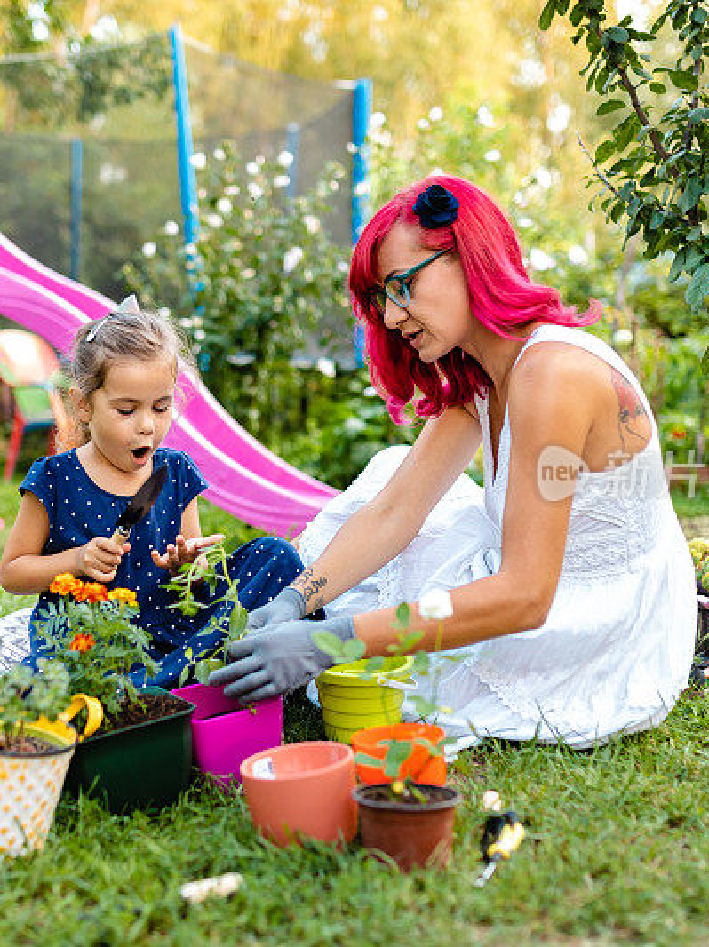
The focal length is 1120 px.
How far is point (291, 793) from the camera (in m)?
1.764
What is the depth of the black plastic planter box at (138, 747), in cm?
194.4
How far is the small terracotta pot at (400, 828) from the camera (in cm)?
167.8
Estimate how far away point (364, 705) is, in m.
2.258
